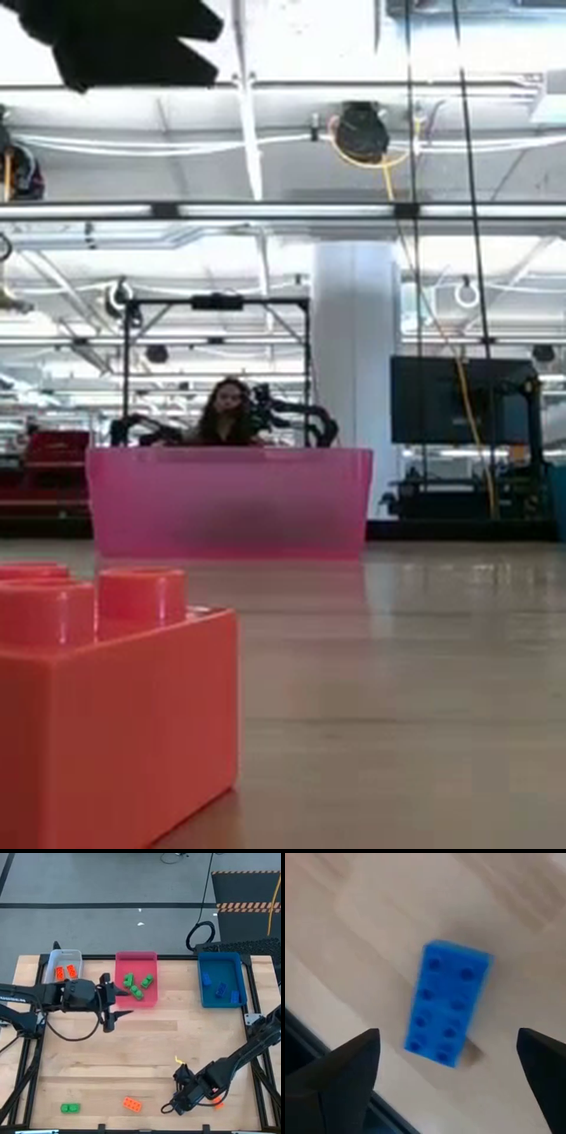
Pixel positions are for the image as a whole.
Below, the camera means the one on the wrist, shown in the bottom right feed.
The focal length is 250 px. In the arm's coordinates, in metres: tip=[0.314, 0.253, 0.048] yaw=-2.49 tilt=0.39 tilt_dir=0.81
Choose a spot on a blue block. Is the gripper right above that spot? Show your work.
Blue block: pixel (446, 1003)
Where the gripper would land: (460, 1017)
Offset right in the picture ≈ -0.008 m
Offset up in the picture ≈ 0.006 m
Picture right, in the arm's axes = (cos(yaw), sin(yaw)) = (cos(-2.49), sin(-2.49)) = (-0.795, -0.606)
Picture up, in the arm's axes = (-sin(yaw), cos(yaw)) = (0.606, -0.795)
Move = offset right · picture right + offset up · picture up = -0.008 · (-0.795, -0.606) + 0.006 · (0.606, -0.795) = (0.010, 0.000) m
Target = tip + move = (0.314, 0.253) + (0.010, 0.000) = (0.324, 0.253) m
Distance to move = √(0.010² + 0.000²) = 0.010 m
Lined up (within 0.02 m)? 0.010 < 0.02, so yes
